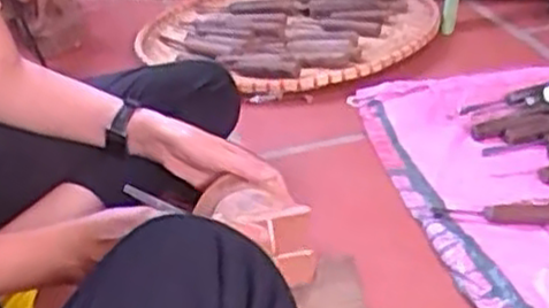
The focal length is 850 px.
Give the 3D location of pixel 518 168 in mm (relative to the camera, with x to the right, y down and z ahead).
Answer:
(278, 16, 969)

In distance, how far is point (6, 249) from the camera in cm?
68.5

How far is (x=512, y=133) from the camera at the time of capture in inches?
40.86

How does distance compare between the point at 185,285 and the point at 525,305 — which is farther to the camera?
the point at 525,305

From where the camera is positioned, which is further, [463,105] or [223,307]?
[463,105]

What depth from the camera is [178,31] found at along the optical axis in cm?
142.4

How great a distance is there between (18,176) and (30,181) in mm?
14

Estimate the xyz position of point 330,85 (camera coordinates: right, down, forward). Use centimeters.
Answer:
(7.7, -9.4, 116.8)

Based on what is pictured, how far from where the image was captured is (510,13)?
1.338 metres

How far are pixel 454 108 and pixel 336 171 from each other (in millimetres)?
186

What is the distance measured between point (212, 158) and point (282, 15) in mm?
594

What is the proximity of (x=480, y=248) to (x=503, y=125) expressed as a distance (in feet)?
0.846

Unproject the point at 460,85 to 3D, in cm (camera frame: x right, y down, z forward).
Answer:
(24.6, -9.0, 112.1)

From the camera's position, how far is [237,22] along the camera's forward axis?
1.404 metres

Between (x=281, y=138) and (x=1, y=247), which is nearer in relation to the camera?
(x=1, y=247)

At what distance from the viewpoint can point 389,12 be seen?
136.1 centimetres

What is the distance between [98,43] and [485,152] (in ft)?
2.634

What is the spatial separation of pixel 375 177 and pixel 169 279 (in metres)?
0.614

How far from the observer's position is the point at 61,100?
913mm

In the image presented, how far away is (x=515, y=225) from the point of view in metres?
0.882

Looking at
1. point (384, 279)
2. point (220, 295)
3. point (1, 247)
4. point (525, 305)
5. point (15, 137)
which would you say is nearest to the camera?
point (220, 295)

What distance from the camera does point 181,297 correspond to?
0.408 metres

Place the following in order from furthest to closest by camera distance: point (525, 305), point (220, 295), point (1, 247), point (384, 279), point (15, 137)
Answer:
point (15, 137), point (384, 279), point (525, 305), point (1, 247), point (220, 295)
